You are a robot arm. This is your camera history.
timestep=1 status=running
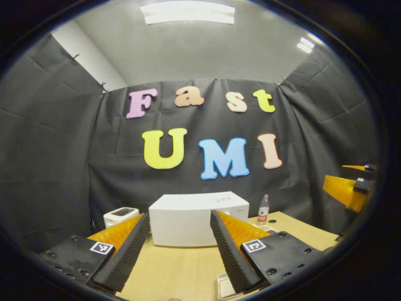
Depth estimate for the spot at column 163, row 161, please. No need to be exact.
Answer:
Approx. 92 centimetres
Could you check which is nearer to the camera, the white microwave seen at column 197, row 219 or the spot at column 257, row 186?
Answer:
The white microwave seen at column 197, row 219
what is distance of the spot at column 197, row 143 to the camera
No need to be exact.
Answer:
Approx. 98 centimetres
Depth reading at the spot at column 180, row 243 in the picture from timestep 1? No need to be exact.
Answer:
Approx. 49 centimetres
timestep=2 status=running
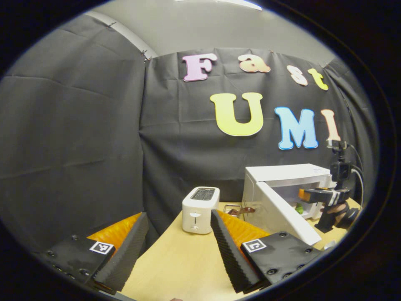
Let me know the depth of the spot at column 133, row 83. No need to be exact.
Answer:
Approx. 80 centimetres
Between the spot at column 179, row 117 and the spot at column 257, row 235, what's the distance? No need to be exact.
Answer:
Approx. 85 centimetres
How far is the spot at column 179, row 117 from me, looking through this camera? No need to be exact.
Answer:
Approx. 85 centimetres
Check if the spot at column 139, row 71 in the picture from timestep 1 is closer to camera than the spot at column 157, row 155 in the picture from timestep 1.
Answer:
No
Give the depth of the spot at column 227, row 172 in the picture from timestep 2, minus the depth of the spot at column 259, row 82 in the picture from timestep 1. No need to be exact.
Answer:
-41 centimetres
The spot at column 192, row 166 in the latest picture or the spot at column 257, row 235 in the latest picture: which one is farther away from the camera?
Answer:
The spot at column 192, row 166 in the latest picture
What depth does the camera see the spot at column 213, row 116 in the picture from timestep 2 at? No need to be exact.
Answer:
Approx. 82 centimetres
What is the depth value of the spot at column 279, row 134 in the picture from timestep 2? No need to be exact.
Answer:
Approx. 77 centimetres
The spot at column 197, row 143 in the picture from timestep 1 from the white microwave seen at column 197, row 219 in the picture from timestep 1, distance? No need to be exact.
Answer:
Approx. 62 centimetres
